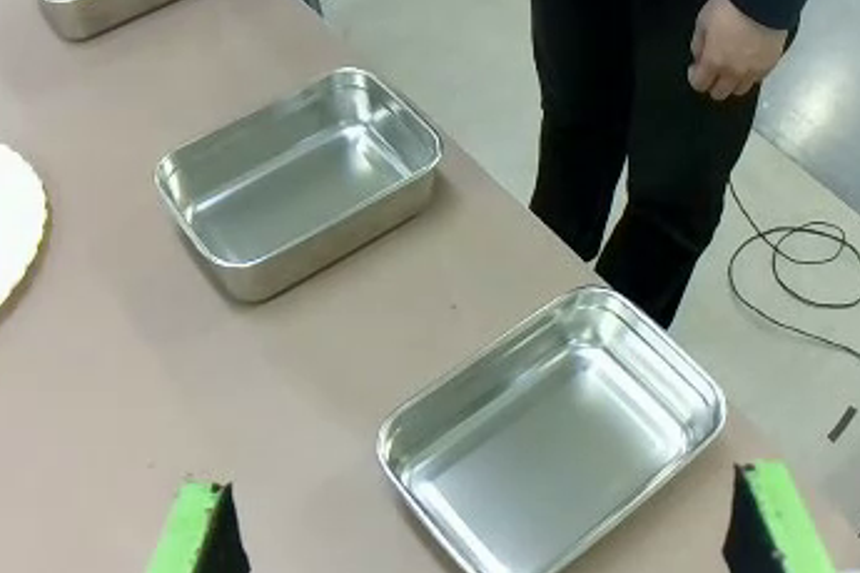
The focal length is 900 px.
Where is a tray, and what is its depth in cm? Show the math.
Location: (554, 429)
Endpoints: (432, 530), (667, 334)
Span in the image = √((667 − 432)² + (530 − 334)²) = 306 px
Actual span ≈ 18.5 cm
Distance from the camera = focal length × actual span / span in the image = 900 × 18.5 / 306 = 54.4 cm
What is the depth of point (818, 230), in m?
1.773
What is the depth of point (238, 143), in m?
0.653
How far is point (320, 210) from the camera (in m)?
0.658
